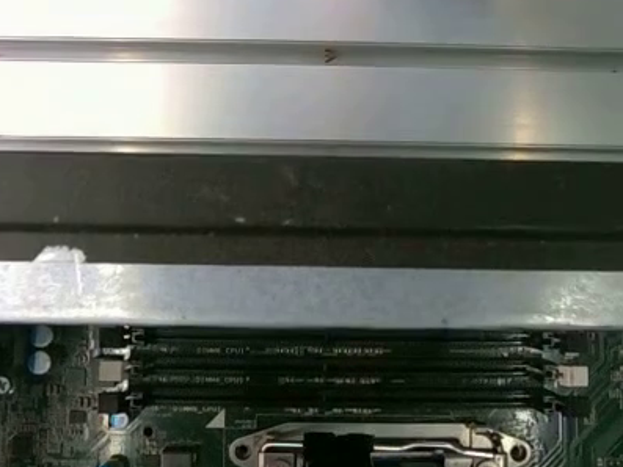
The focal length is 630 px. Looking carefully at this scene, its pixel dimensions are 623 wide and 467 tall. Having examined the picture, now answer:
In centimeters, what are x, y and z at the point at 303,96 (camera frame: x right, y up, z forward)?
(-0.3, 5.5, 25.0)

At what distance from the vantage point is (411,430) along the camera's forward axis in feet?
0.70

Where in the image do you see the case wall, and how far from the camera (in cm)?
[300, 295], 6.7 cm

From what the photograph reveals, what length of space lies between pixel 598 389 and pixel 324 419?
9.6 cm

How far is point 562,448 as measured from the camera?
0.710 feet

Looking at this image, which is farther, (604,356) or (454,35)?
(454,35)

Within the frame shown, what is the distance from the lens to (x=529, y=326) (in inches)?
2.70

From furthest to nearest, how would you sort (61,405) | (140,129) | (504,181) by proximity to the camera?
(140,129) → (61,405) → (504,181)

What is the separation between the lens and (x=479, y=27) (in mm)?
252

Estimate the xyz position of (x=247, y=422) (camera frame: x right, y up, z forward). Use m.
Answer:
(-0.022, -0.064, 0.212)

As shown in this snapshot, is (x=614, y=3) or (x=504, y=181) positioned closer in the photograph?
(x=504, y=181)

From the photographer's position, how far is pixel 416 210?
2.64 inches

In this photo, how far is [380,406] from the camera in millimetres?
213

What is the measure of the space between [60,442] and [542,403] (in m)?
0.16

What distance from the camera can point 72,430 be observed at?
209 mm

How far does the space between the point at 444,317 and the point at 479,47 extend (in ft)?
0.68

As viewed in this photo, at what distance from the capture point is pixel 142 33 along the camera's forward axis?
9.68 inches
